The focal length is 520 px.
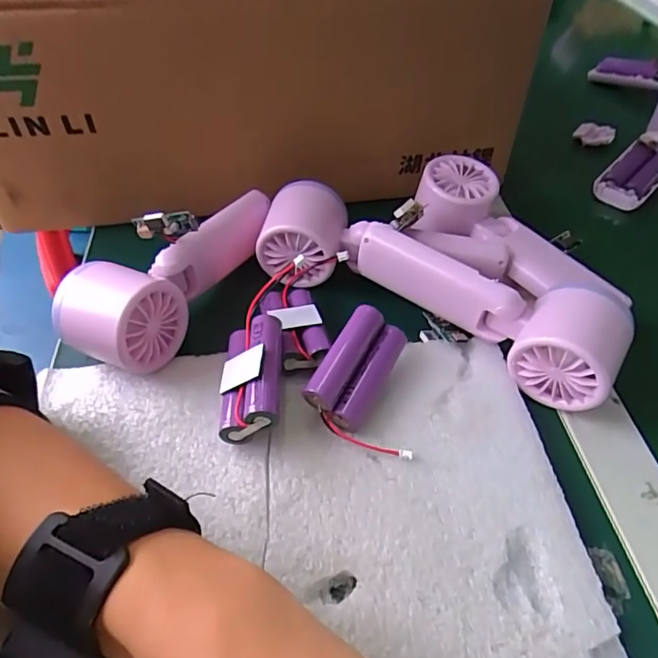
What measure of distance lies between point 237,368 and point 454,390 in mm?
124

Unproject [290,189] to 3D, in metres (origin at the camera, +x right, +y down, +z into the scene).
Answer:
(-0.027, -0.097, 0.364)

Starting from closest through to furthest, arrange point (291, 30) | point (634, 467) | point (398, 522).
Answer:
1. point (398, 522)
2. point (634, 467)
3. point (291, 30)

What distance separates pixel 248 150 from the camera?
0.517 metres

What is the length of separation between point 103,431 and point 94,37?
257 millimetres

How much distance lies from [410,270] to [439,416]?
0.302 ft

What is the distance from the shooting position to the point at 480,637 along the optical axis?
22.0cm

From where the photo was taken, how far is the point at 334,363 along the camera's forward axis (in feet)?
0.926

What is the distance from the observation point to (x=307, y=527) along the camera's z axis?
249mm

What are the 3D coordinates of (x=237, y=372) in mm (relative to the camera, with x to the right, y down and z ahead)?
(-50, 24, 288)

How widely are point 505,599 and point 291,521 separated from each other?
4.00 inches

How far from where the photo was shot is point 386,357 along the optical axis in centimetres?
30.1

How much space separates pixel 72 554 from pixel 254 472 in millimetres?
104

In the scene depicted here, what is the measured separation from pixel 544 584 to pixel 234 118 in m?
0.421

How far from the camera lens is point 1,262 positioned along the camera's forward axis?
5.364 feet

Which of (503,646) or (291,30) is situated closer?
(503,646)

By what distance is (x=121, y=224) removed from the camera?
16.19 inches

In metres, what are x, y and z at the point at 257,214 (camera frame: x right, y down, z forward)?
(-0.052, -0.083, 0.380)

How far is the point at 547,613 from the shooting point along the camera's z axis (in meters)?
0.225

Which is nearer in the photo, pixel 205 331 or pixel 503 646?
pixel 503 646

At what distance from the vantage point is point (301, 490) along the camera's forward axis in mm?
260

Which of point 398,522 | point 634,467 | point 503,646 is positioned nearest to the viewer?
point 503,646

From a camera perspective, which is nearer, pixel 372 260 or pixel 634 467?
pixel 634 467
